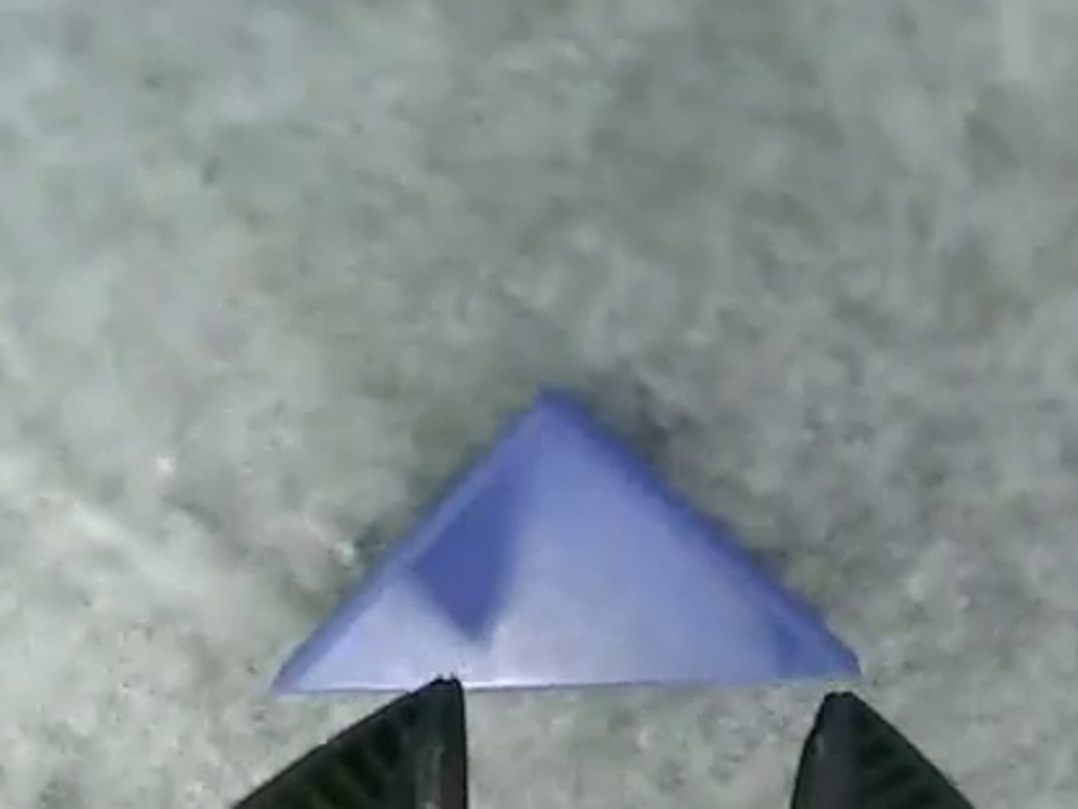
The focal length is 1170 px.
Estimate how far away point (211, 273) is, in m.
0.125
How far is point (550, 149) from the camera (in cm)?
11.6
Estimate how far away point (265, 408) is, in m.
0.131
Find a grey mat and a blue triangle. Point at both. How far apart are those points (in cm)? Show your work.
Grey mat: at (16, 229), depth: about 12.4 cm
Blue triangle: at (561, 579), depth: about 13.0 cm
Gap in the image plane: about 6.8 cm
Depth gap = 13.0 - 12.4 = 0.6 cm
Total distance = sqrt(gap in the image plane^2 + depth gap^2) = sqrt(6.8^2 + 0.6^2) = 6.8 cm
